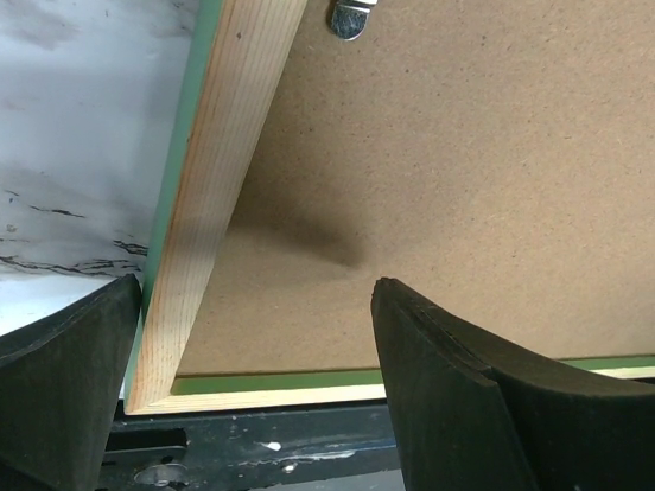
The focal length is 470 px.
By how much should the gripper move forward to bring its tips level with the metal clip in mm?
23

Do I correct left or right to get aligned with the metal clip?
right

